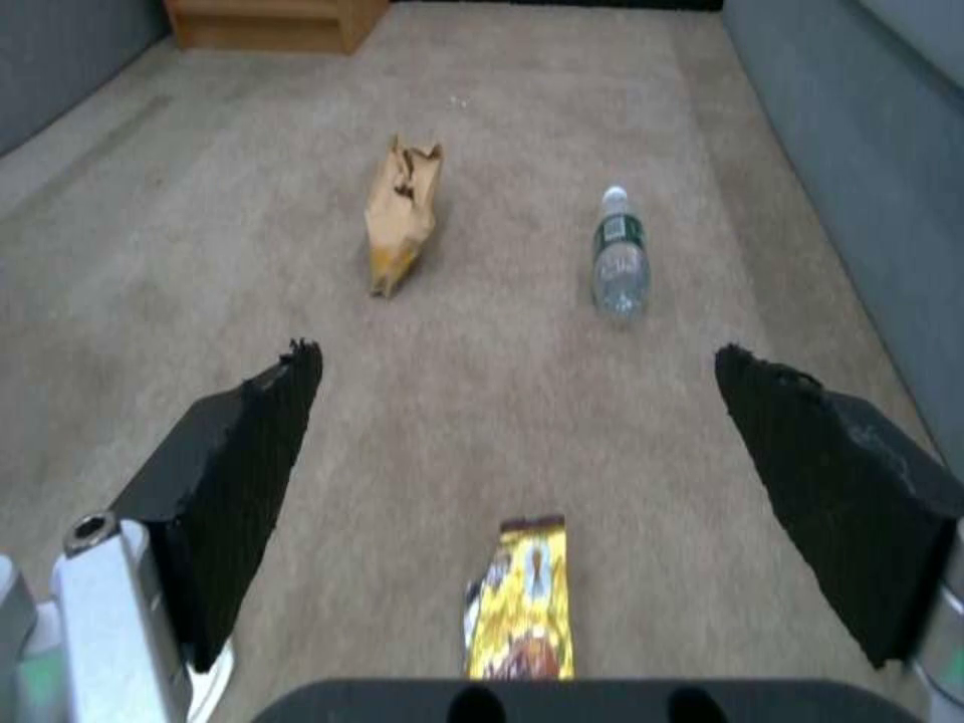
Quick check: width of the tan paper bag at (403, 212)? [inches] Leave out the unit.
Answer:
3
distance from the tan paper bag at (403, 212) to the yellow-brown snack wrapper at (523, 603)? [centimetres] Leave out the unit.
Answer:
36
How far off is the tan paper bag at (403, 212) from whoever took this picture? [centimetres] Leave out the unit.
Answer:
56
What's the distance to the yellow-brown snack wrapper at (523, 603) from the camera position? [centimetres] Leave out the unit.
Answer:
33
